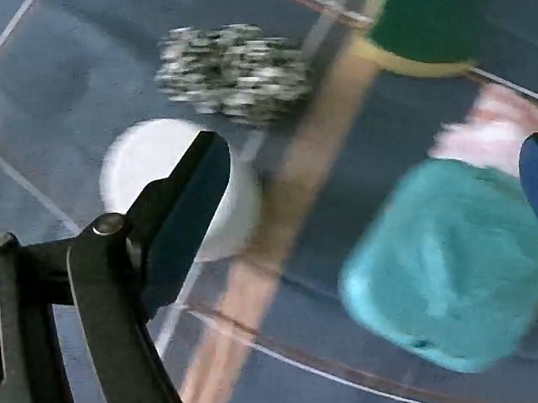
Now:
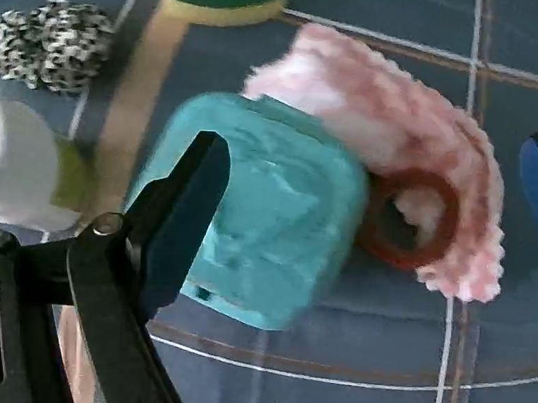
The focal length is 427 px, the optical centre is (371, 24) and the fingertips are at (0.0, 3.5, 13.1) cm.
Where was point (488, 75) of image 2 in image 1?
out of view
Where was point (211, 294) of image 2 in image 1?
[429, 344]
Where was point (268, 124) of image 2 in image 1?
[495, 192]
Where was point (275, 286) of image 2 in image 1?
[490, 339]
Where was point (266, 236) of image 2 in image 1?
[493, 295]
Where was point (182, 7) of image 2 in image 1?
[378, 54]
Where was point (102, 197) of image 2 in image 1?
[277, 231]
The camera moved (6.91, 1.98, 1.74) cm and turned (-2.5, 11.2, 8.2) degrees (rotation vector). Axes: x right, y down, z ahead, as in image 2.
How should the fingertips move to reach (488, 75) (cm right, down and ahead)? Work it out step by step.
Same point in image 1: out of view, so can't triangulate
Depth ≈ 29.1 cm
Right of the camera ≈ 8.2 cm
Down from the camera ≈ 3.6 cm
From the fingertips = (right, down, depth) − fingertips = (8.2, 3.6, 29.1) − (0.0, 3.5, 13.1) = (8.2, 0.1, 16.0) cm
Would the fingertips close on that exact spot? no
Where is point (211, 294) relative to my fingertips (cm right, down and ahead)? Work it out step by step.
Same point in image 1: (429, 344)
Lens distortion: too large to triangulate
Depth ≈ 12.2 cm
Right of the camera ≈ -5.7 cm
Down from the camera ≈ 9.6 cm
From the fingertips = (right, down, depth) − fingertips = (-5.7, 9.6, 12.2) − (0.0, 3.5, 13.1) = (-5.7, 6.1, -0.9) cm
Would the fingertips close on that exact spot? no
